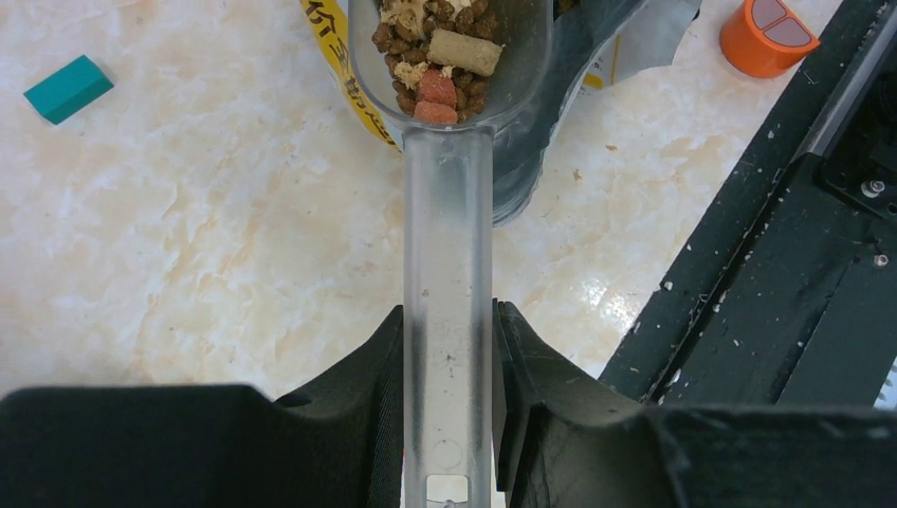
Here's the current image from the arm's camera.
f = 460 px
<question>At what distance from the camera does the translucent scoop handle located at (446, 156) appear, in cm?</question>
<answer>approx. 12.4 centimetres</answer>
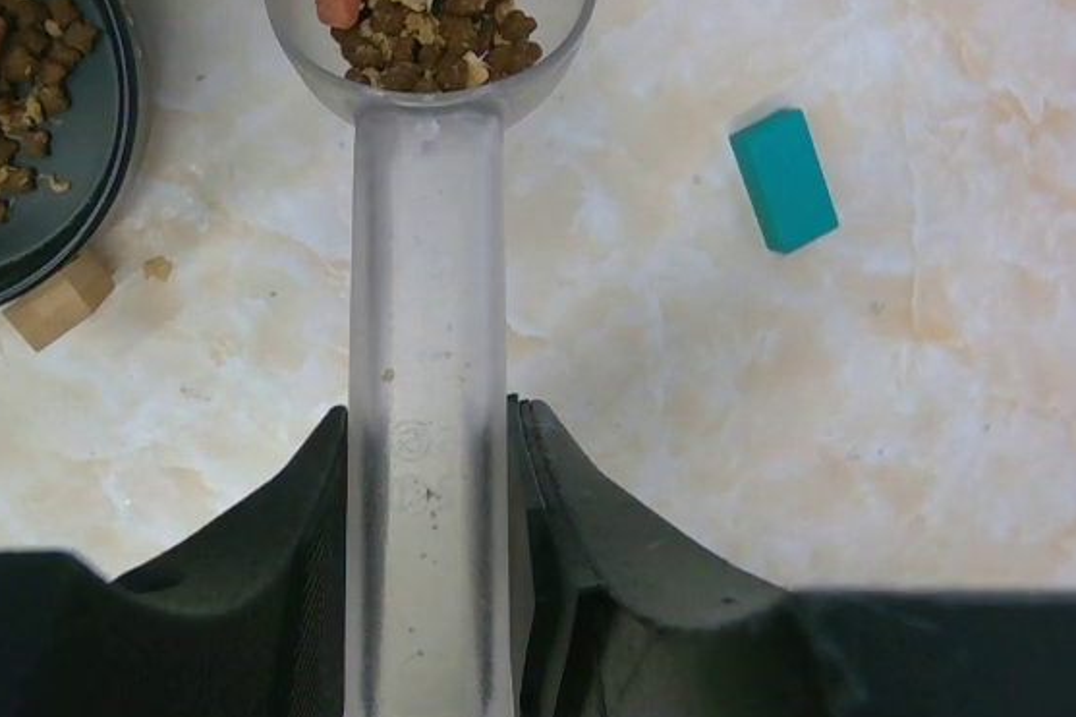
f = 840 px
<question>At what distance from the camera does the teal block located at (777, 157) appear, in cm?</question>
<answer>approx. 31.1 centimetres</answer>
